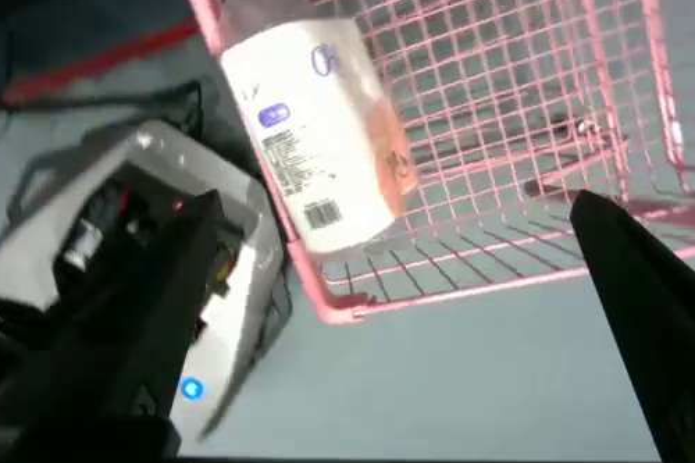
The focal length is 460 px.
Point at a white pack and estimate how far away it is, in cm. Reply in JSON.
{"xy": [313, 138], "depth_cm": 32.2}
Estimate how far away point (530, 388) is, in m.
1.132
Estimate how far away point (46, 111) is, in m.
0.992
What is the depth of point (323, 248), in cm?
33.8
